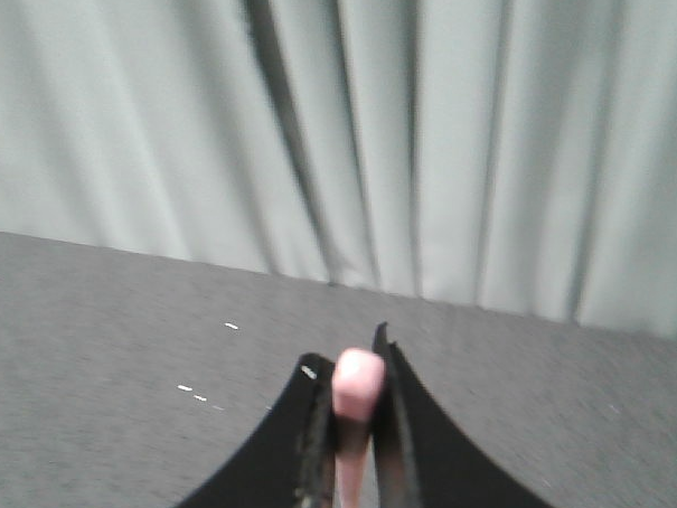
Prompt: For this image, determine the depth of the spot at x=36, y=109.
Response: 66.4cm

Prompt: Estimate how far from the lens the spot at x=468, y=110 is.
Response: 51.6cm

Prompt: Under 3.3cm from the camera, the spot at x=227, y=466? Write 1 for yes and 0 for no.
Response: 0

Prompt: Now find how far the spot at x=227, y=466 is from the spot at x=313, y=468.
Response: 1.1cm

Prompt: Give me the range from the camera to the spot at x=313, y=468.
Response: 7.4cm

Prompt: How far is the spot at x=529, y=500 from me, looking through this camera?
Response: 6.4cm

